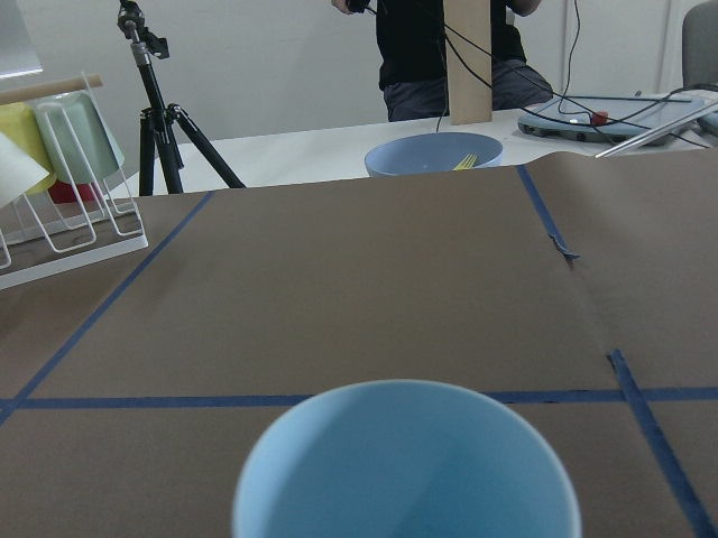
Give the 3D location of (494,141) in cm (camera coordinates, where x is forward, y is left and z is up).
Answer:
(75.3, -19.4, 18.8)

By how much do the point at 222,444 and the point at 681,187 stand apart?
0.498m

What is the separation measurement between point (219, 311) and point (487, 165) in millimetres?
409

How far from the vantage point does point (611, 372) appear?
314 mm

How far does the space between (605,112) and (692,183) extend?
48.5cm

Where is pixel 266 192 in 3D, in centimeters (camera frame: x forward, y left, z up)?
(67.0, 12.0, 10.3)

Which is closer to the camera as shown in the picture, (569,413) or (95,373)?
(569,413)

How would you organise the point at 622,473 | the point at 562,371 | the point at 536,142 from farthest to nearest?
the point at 536,142, the point at 562,371, the point at 622,473

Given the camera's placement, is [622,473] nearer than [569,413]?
Yes

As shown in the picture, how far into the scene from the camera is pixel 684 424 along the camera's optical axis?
275 millimetres

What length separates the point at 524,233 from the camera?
0.484m

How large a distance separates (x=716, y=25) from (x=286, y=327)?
69.49 inches

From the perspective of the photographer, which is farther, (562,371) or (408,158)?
(408,158)

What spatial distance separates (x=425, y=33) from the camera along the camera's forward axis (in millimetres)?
1434

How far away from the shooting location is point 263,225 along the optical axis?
22.67 inches

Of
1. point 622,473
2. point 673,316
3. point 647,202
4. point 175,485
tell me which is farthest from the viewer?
point 647,202

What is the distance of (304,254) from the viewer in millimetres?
503

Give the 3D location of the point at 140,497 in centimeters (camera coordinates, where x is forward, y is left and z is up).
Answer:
(27.8, 11.7, -12.0)

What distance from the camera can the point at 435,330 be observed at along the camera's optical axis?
1.223ft

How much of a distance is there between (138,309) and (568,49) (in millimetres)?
2364

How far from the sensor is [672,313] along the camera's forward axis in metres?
0.356

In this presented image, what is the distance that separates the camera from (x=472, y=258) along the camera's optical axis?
456mm

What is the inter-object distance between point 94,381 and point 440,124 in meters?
1.020
